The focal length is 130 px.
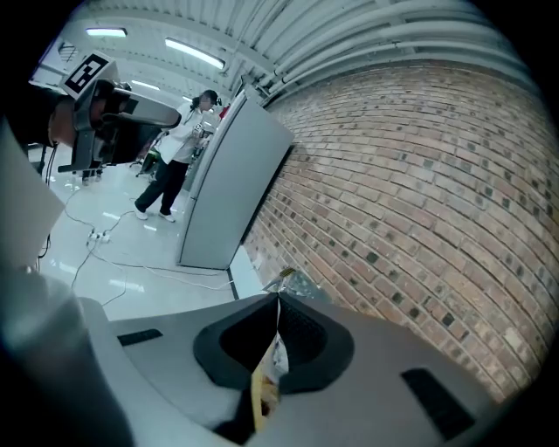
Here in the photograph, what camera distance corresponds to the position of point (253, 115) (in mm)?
766

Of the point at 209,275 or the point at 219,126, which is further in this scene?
the point at 209,275

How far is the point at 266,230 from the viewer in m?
1.072

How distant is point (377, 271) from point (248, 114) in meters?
1.176

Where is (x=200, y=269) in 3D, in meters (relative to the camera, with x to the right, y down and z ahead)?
(-0.768, 0.410, 1.146)

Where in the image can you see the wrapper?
(268, 378)

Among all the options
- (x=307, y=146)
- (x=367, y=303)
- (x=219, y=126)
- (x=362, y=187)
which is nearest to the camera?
(x=367, y=303)

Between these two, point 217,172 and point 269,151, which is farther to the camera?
point 269,151

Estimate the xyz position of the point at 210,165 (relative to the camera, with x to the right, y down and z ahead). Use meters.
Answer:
(-0.483, -0.433, 0.811)

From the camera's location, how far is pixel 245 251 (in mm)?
1254

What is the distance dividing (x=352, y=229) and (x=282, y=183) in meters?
0.704

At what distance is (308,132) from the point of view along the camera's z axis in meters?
0.980

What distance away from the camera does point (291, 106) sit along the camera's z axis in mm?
1403

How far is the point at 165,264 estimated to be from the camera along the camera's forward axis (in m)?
0.949

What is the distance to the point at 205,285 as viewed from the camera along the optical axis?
103.6 centimetres

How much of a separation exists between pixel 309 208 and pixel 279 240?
314 millimetres

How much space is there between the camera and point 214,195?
92.6cm

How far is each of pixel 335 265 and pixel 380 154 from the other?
0.588 m
